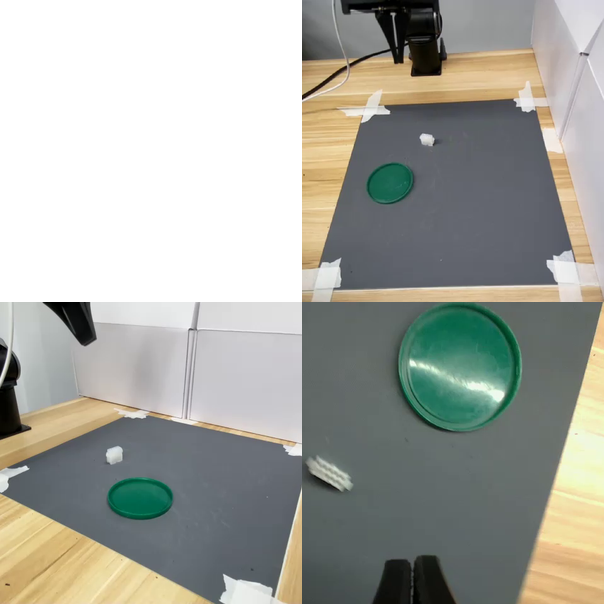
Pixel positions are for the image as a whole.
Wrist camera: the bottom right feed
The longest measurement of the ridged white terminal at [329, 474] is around 3.6 centimeters.
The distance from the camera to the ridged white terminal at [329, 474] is 27.6 centimeters.
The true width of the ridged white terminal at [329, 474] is 1.2 centimeters.
